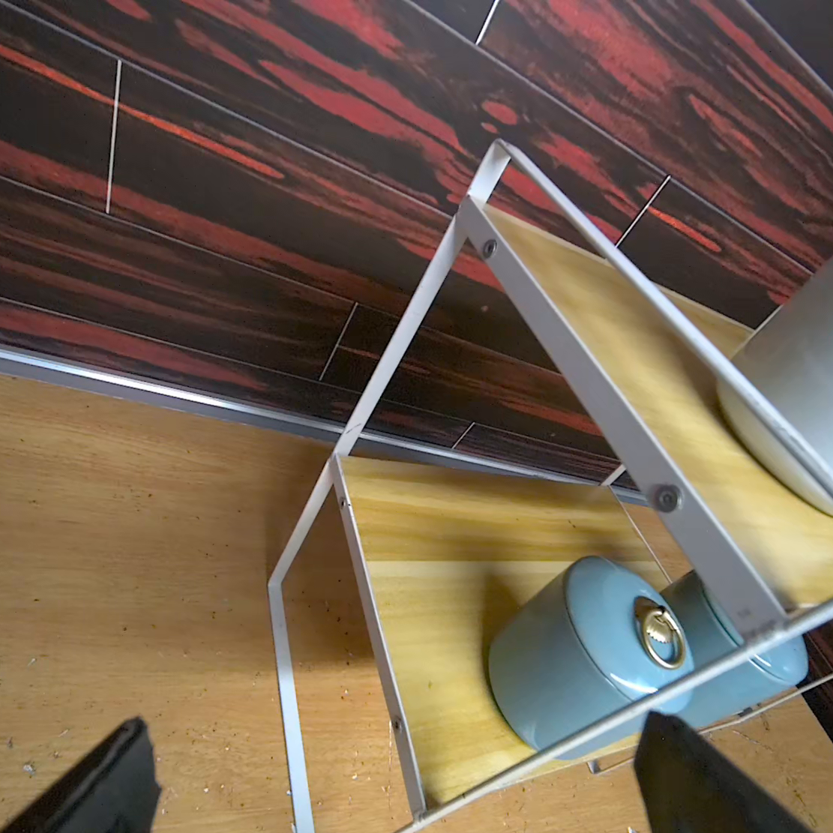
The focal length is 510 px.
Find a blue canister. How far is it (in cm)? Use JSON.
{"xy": [590, 648], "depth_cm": 22.6}
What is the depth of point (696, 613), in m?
0.300
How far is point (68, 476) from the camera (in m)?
0.425
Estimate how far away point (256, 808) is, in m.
0.335
